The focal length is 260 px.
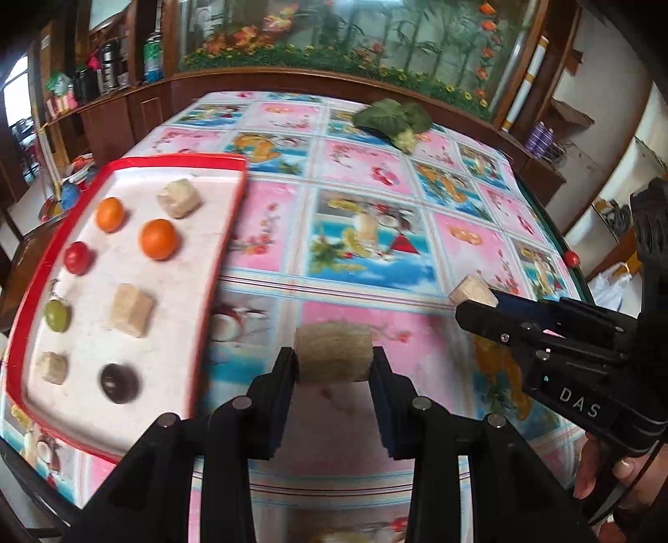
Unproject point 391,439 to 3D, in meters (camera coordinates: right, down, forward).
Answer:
(0.019, 0.047, 0.068)

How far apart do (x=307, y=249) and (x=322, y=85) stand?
1.13 metres

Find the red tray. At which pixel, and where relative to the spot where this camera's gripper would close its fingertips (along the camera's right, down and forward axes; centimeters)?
[234,200], offset (-8.3, -11.0, 7.2)

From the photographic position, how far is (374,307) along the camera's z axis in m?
0.20

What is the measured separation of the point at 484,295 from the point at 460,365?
7.1 centimetres

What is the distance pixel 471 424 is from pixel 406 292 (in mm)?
156

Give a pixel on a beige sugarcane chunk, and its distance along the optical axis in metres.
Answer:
(332, 351), 0.102 metres

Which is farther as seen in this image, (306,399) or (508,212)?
(508,212)

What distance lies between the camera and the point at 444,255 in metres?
0.25

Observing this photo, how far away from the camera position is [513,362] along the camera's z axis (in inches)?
7.60

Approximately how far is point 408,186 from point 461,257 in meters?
0.13

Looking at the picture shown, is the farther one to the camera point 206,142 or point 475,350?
point 206,142

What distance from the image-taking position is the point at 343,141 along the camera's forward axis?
0.36m

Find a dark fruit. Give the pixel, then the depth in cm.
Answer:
[119, 382], 10.9 cm

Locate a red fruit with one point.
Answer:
(77,258)

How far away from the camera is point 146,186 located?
229 mm

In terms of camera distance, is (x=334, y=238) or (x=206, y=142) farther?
(x=206, y=142)

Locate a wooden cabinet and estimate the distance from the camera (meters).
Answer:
(292, 84), 0.901 meters

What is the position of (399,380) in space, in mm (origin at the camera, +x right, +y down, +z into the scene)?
(26, 35, 90)

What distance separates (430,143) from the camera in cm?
43.5

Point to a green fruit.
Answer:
(56, 315)

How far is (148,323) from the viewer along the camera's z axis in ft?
0.50

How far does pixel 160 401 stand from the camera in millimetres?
128
